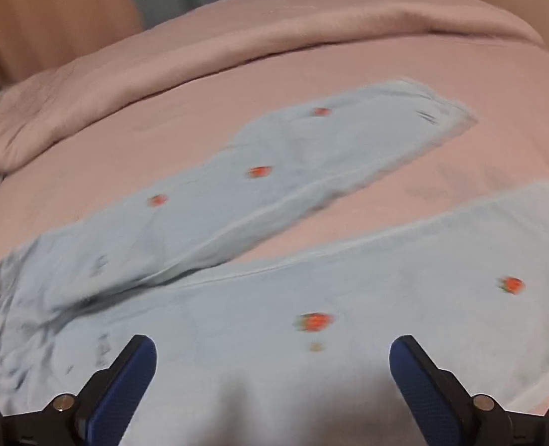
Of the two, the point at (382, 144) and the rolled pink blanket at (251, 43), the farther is the rolled pink blanket at (251, 43).
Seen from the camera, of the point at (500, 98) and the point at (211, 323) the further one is the point at (500, 98).
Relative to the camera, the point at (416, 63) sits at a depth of 0.449 m.
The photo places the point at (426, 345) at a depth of 0.174 m.
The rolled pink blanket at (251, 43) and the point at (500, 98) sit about 0.473 m from each other.
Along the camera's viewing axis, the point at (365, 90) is 0.406 m out.
